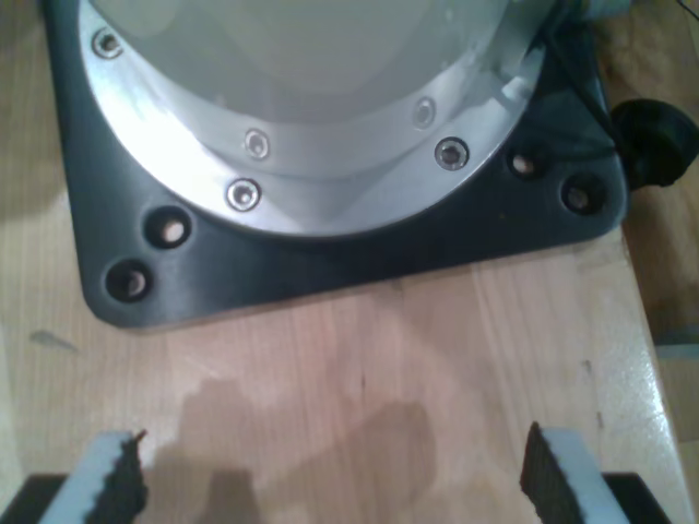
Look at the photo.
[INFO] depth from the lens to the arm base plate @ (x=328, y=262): 17.8 centimetres
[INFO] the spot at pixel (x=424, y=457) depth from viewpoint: 17.6 centimetres
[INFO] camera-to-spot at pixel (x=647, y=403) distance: 17.8 centimetres
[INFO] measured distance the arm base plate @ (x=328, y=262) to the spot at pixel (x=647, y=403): 9.2 centimetres
